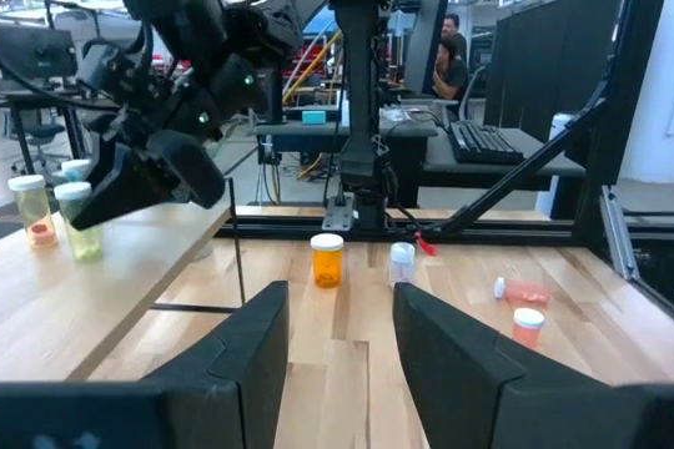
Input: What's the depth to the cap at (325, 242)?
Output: 55.5 centimetres
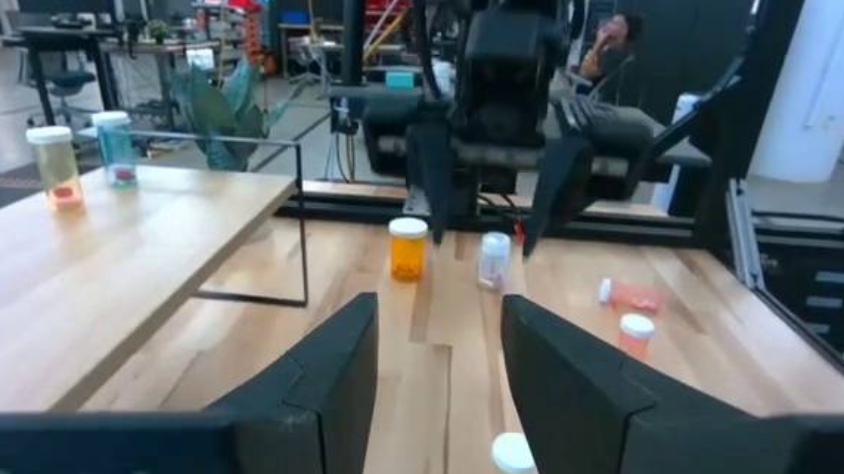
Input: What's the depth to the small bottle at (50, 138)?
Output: 33.7 centimetres
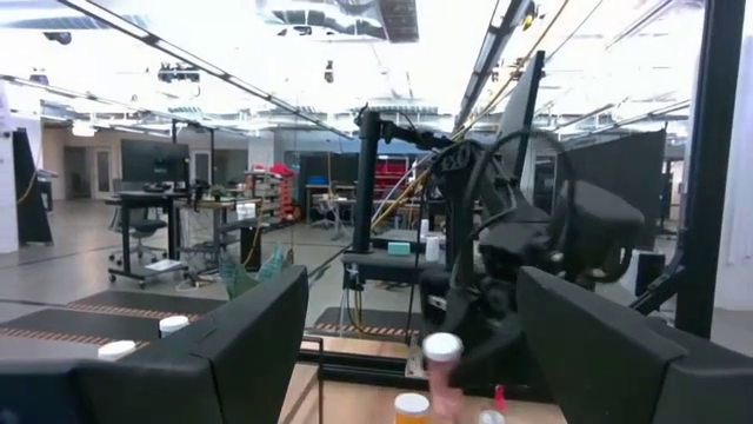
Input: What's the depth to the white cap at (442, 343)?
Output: 28.7 centimetres
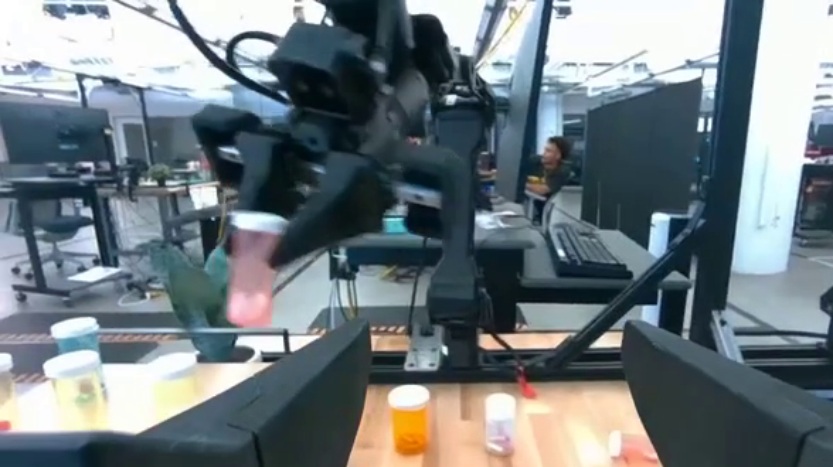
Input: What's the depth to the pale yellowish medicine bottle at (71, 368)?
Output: 28.6 centimetres
